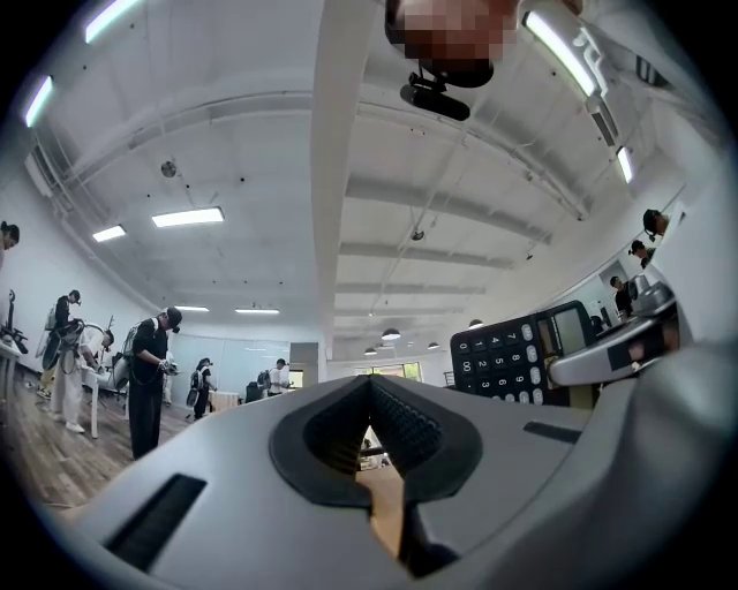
the point at <414, 323> depth beyond the point at <496, 210> (cm): 440
the point at <314, 368> depth value (cm): 550
camera distance difference the point at <300, 148> vs the point at <337, 234> (cm): 56
est. distance the point at <314, 368> to the point at <414, 323> (cm): 443
the point at <397, 241> observed depth (cm): 387
the point at <459, 290> z-depth (cm): 593
Distance (the point at <337, 234>, the point at <300, 148>) (cm): 177
